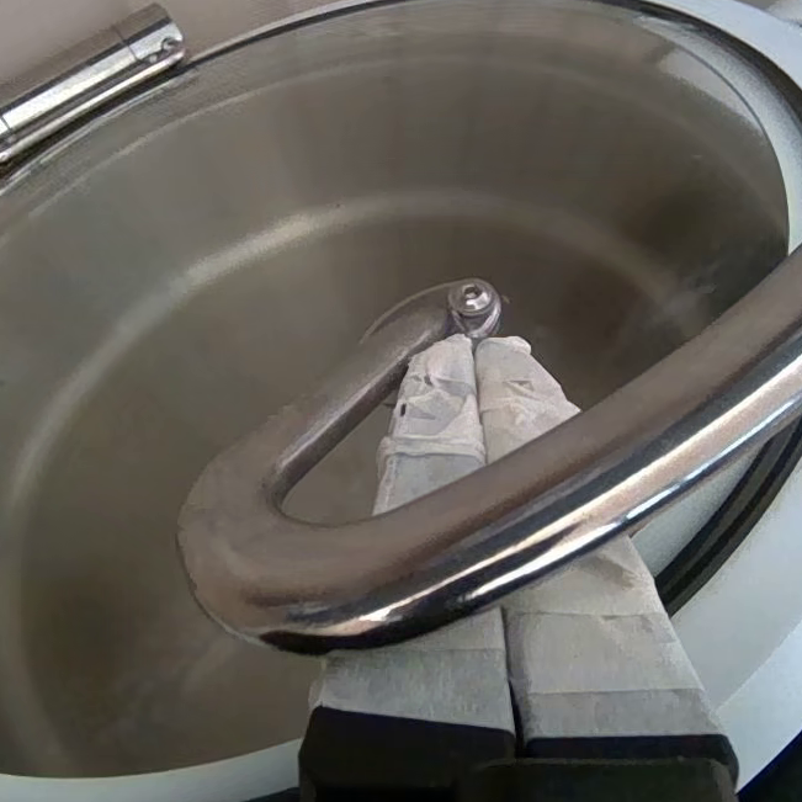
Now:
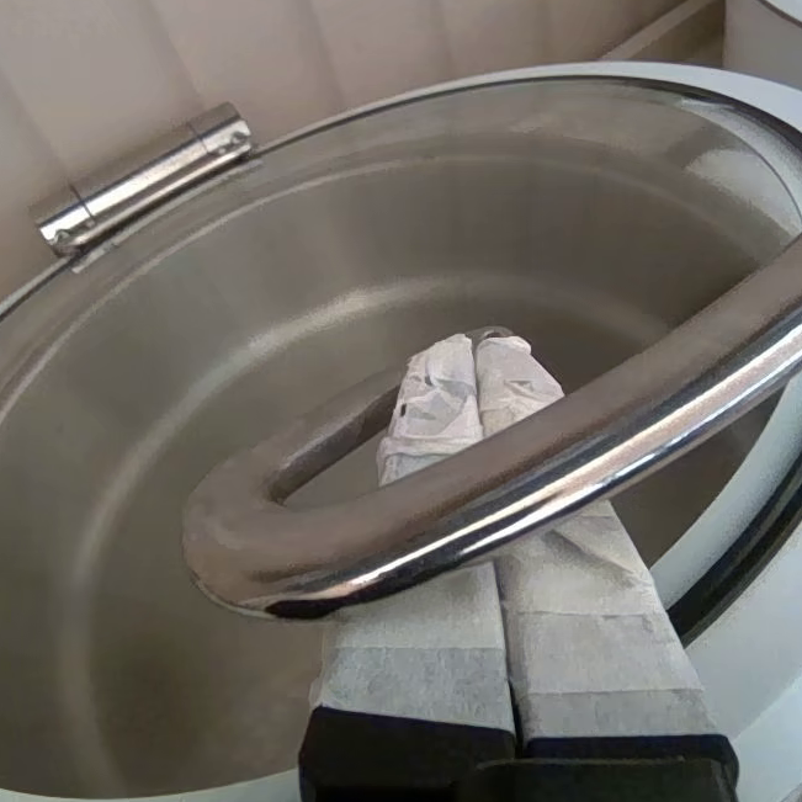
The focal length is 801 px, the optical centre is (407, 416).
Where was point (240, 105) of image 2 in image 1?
[170, 6]
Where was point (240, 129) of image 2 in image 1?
[171, 35]
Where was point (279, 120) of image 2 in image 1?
[213, 23]
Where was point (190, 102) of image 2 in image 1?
[115, 3]
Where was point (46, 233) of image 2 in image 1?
out of view
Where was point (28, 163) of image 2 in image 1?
out of view
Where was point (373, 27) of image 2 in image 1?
out of view
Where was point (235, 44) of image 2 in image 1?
out of view
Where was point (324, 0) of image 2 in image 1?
out of view
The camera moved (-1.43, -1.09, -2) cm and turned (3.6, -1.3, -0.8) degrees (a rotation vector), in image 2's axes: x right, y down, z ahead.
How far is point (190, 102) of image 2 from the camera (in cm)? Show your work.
Match in image 1: (115, 3)
Lens distortion: small
With the camera's turn undone = (115, 3) rotated by (-3.6, 1.3, 0.8) degrees = (149, 64)
Shift in x = 149 - 190 = -41 px
Pixels from centre = 149 - 407 = -258 px
Depth = (focal length * move right - pixels from centre * move ahead) / shift = (801 * (-1.43) - (-258) * (-2)) / (-41) = (-1145.43 - 516) / (-41) = -1661.43 / (-41) = 40.5 cm
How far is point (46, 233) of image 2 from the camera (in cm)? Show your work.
Match in image 1: out of view, so can't triangulate
Estimated depth ~ 36.7 cm
